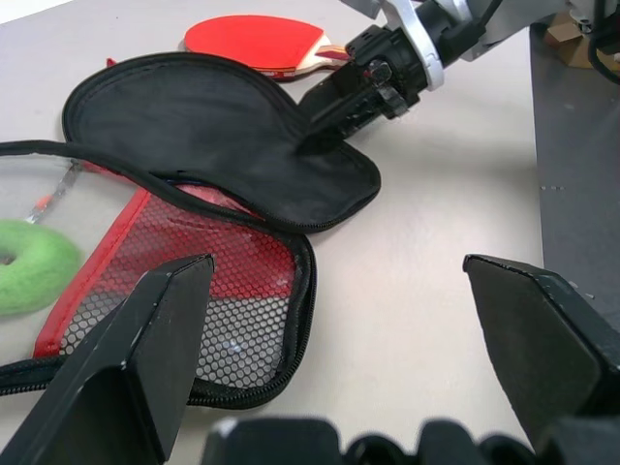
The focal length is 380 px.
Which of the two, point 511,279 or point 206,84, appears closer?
point 511,279

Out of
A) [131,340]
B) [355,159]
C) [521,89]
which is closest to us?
[131,340]

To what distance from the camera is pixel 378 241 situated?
27.8cm

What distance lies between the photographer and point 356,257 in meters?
0.265

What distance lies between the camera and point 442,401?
0.658 ft

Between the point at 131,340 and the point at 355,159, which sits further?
the point at 355,159

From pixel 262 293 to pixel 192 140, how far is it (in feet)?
0.521

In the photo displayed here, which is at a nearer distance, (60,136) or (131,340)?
(131,340)

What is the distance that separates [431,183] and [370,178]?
0.060 m

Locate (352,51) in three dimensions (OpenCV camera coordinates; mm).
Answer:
(31, -133, 277)

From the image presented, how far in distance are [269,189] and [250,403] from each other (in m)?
0.155

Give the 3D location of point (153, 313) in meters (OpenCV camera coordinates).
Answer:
(-0.027, 0.014, 0.066)

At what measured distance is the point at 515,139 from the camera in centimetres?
37.4

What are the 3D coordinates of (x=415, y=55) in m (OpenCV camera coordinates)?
(0.071, -0.121, 0.257)

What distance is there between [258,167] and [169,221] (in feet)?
0.290

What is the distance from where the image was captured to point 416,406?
0.197 meters

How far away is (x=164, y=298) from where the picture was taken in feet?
0.230

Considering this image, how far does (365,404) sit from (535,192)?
0.239 meters

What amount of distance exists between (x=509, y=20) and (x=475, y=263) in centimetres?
24.0

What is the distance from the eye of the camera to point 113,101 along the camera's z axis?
1.079 ft

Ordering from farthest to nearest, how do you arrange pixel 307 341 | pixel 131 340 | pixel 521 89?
pixel 521 89, pixel 307 341, pixel 131 340

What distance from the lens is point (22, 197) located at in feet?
0.828

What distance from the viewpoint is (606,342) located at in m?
0.061
